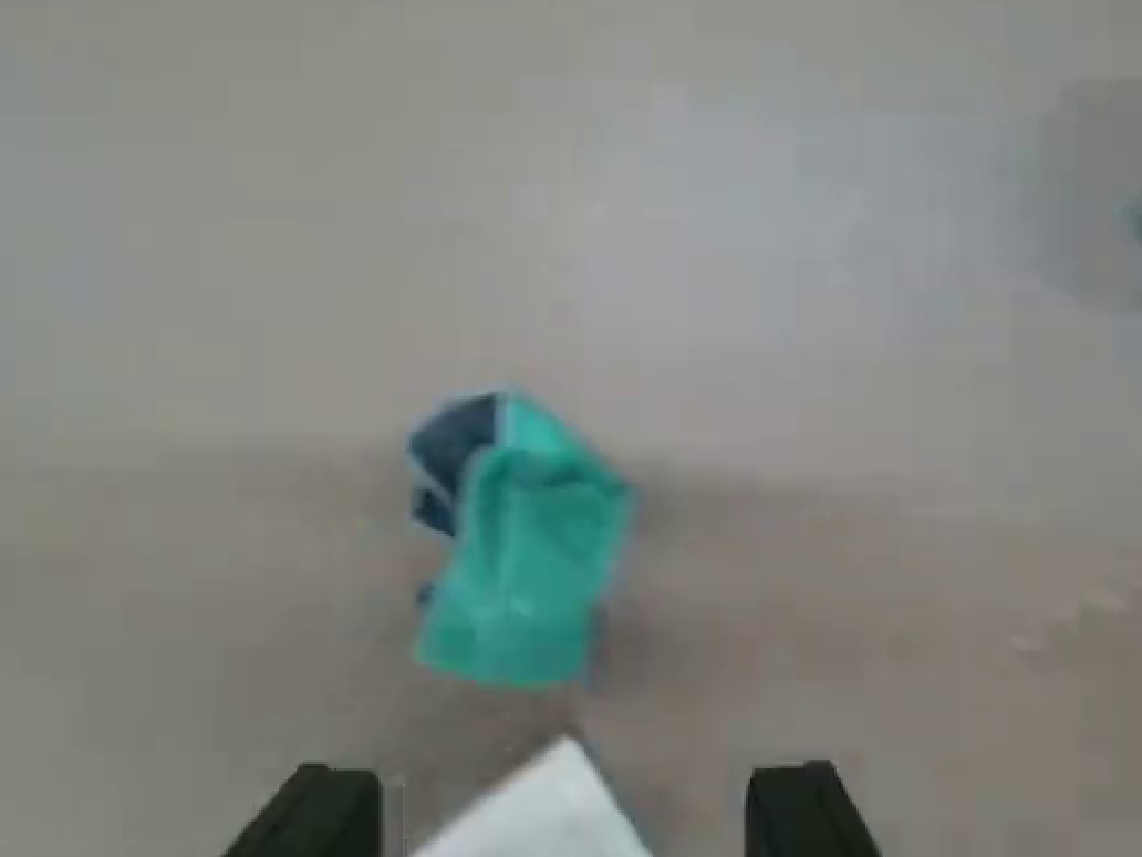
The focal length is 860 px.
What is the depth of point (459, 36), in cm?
37.3
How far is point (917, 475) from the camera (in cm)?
40.4
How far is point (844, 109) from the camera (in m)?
0.37
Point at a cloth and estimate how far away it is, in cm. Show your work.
Position in the image: (514, 554)
Endpoints: (516, 394), (529, 686)
Size in the image = sqrt((529 - 516)^2 + (686 - 394)^2) = 292 px
Real size ≈ 13.6 cm
Depth = focal length * real size / size in the image = 860 * 13.6 / 292 = 40.1 cm
